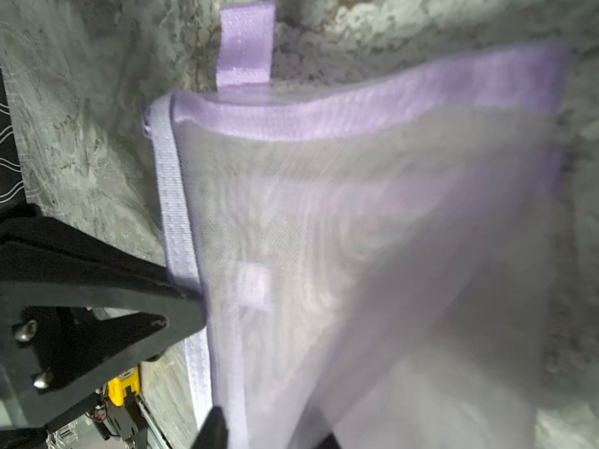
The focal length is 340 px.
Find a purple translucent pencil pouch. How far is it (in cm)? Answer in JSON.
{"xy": [407, 209], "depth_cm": 9.2}
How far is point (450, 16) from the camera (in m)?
0.080
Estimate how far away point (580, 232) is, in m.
0.073
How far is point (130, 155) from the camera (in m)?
0.212
